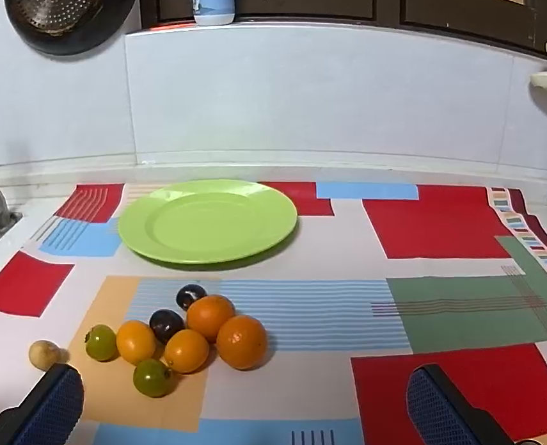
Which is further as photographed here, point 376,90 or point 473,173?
point 473,173

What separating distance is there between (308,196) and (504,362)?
348mm

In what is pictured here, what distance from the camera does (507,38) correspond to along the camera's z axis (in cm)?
53.6

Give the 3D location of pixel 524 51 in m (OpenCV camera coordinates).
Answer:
(0.441, -0.303, 0.539)

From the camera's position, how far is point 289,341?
31.5 cm

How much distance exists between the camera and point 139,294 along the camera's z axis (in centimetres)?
36.4

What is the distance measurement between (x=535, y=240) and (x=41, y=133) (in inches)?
30.39

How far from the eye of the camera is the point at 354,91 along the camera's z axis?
0.53m

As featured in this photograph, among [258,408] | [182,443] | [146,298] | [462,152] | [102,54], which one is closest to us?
[182,443]

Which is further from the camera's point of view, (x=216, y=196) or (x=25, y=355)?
(x=216, y=196)

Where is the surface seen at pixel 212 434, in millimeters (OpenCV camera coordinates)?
(-39, 140, 232)

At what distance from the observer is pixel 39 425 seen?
7.2 centimetres

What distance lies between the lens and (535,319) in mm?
330

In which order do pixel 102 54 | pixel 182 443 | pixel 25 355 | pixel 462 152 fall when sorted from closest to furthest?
pixel 182 443
pixel 25 355
pixel 102 54
pixel 462 152

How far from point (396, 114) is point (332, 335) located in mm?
365

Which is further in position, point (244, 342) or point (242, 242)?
point (242, 242)

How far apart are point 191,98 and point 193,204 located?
155mm

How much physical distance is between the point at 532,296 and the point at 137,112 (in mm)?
574

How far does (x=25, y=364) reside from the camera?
269 mm

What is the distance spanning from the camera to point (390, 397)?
0.26 metres

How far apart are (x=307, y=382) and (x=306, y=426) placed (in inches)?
1.57

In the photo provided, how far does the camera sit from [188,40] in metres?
0.50

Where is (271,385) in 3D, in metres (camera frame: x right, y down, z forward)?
(0.000, 0.119, 0.272)
